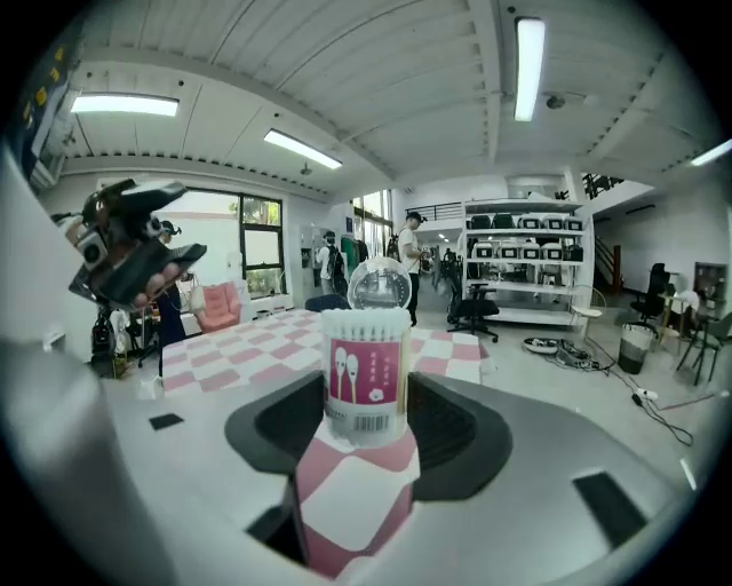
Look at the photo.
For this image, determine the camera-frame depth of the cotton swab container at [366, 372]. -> 0.08 m
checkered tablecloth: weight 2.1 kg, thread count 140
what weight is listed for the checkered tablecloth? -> The tablecloth's listed weight is 2.1 kg.
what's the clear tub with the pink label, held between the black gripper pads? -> It's a container of cotton swabs with its clear lid flipped open.
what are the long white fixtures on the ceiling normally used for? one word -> Lighting
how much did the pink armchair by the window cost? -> Can't tell from the photo.
